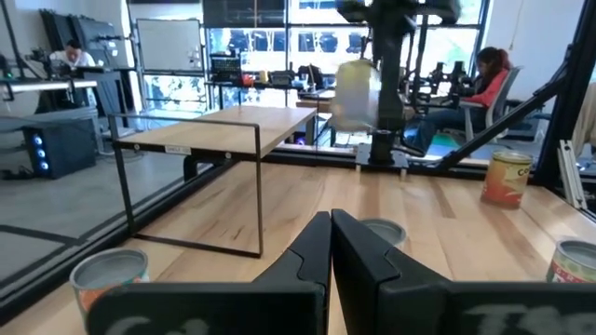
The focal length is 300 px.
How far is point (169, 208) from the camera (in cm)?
53.5
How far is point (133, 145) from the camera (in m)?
0.397
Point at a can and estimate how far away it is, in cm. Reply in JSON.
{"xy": [506, 180], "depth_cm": 57.2}
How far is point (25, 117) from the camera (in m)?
2.771
